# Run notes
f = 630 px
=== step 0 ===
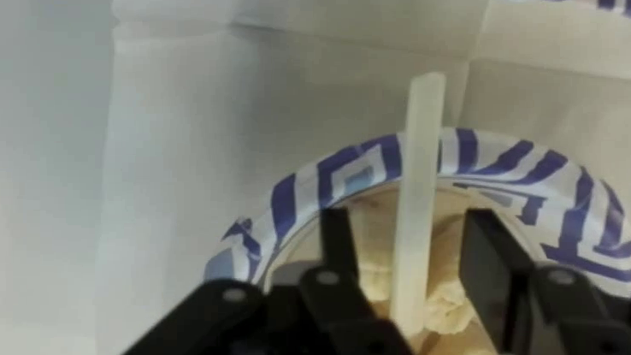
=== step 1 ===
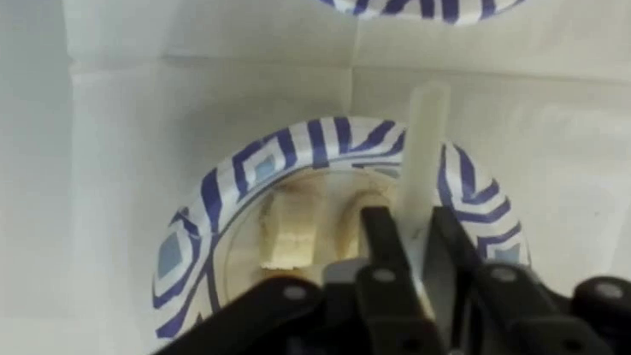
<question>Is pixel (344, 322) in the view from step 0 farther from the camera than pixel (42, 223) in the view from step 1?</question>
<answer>No.</answer>
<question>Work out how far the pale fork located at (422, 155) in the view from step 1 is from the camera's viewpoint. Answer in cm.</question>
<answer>16.7 cm.</answer>
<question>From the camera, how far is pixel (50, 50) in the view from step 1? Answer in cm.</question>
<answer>24.3 cm.</answer>
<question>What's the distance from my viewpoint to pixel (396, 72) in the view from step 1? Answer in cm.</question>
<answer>26.2 cm.</answer>
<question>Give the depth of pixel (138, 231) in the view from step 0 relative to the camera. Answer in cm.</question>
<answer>21.7 cm.</answer>
